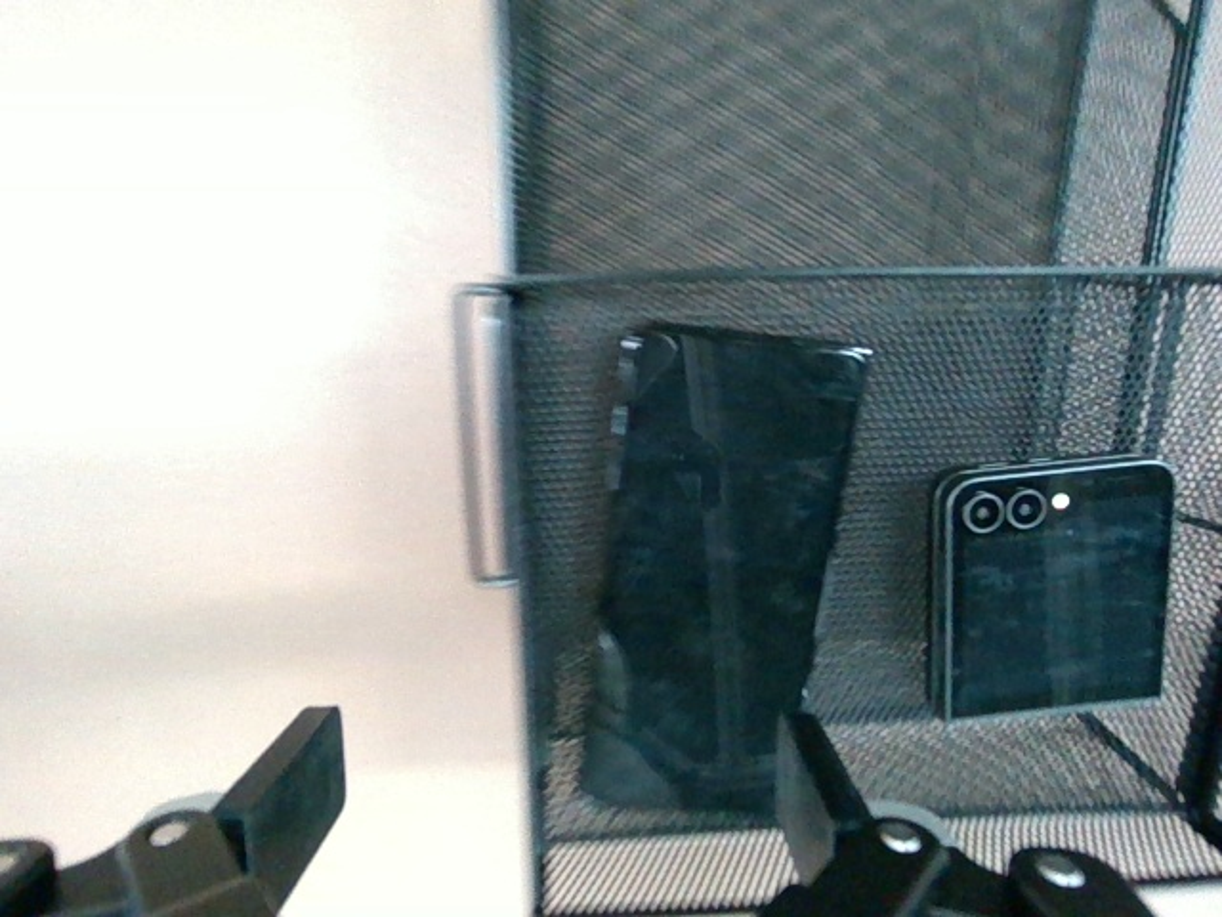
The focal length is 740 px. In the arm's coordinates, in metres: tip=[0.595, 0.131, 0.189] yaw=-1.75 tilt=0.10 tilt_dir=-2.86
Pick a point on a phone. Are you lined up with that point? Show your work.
Phone: pixel (1051, 553)
Where the gripper would land: (569, 598)
Offset right in the image ≈ 0.162 m
Offset up in the image ≈ 0.010 m
Image right, in the arm's axes = (cos(yaw), sin(yaw)) = (cos(-1.75), sin(-1.75)) = (-0.178, -0.984)
Image up, in the arm's axes = (-sin(yaw), cos(yaw)) = (0.984, -0.178)
Move = offset right * image right + offset up * image up = 0.162 * (-0.178, -0.984) + 0.010 * (0.984, -0.178) = (-0.019, -0.161) m
New position = tip + move = (0.595, 0.131) + (-0.019, -0.161) = (0.576, -0.030) m
Distance to move = sqrt((-0.019)^2 + (-0.161)^2) = 0.162 m
Lined up (within 0.02 m)? 0.162 >= 0.02, so no
